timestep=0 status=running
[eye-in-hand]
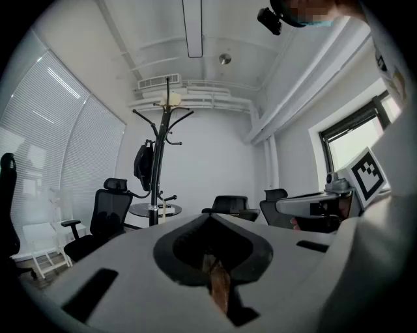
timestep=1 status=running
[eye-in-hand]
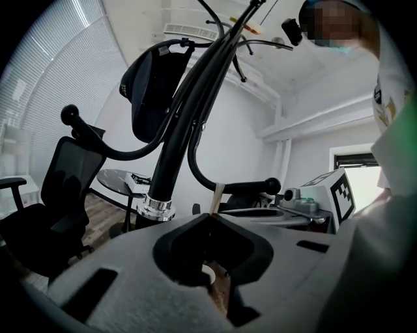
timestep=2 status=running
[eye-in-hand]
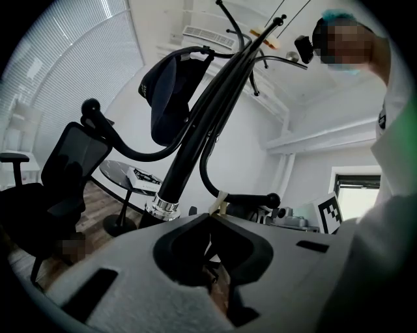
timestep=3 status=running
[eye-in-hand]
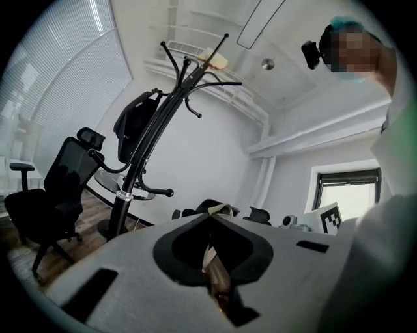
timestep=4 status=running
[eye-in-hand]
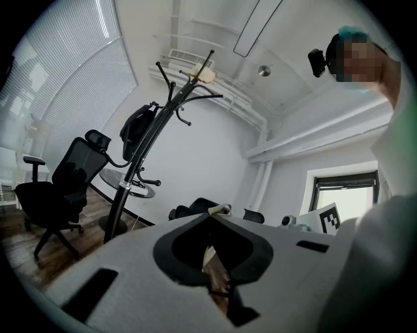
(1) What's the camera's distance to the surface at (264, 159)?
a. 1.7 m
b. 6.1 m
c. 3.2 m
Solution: a
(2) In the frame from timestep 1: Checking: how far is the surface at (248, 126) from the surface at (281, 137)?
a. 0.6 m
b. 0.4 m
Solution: a
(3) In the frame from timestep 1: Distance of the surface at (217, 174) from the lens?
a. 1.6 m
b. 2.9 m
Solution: a
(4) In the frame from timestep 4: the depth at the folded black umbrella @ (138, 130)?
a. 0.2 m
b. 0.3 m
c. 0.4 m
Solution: c
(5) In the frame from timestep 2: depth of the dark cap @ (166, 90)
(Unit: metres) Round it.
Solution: 0.1 m
